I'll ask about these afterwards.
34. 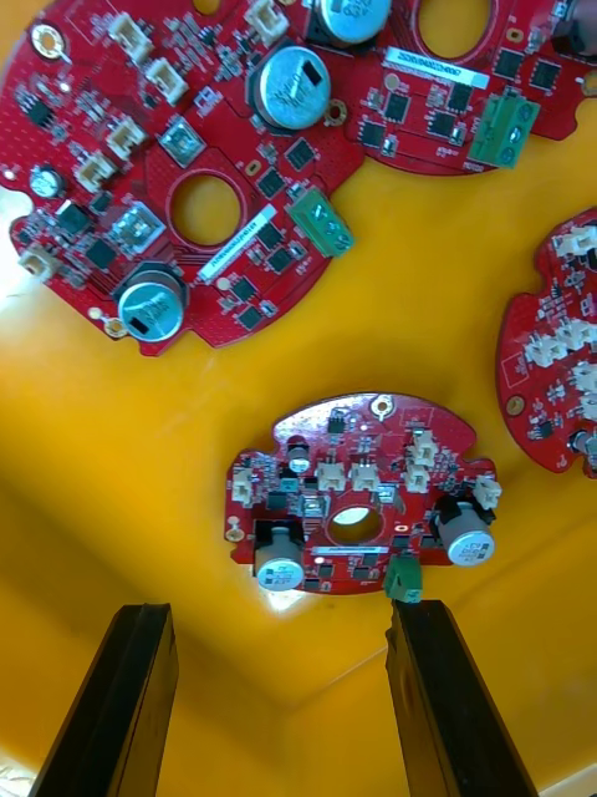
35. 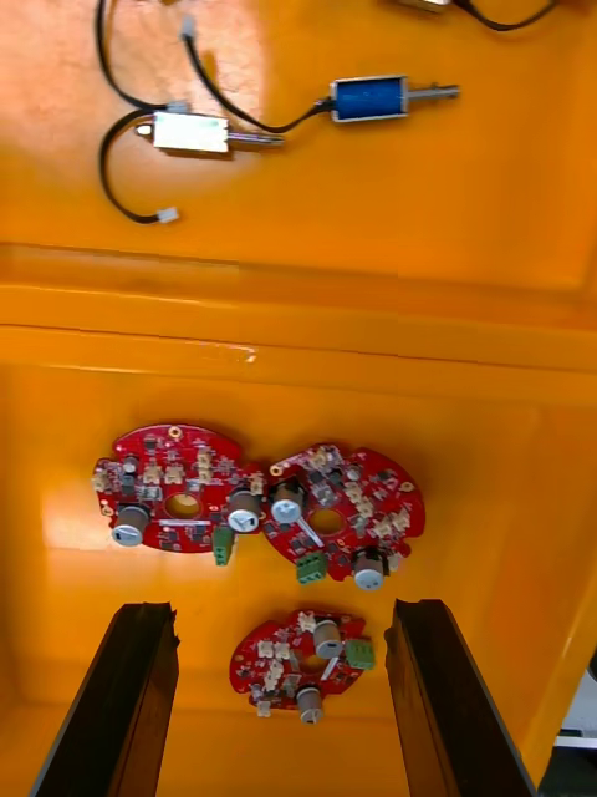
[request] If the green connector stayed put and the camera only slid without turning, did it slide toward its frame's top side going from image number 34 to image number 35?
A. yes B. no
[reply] A
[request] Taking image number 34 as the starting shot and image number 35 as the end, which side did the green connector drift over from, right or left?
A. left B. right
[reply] B
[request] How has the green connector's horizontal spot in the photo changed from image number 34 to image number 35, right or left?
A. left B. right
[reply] A
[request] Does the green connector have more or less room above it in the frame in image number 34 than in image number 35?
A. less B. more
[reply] A
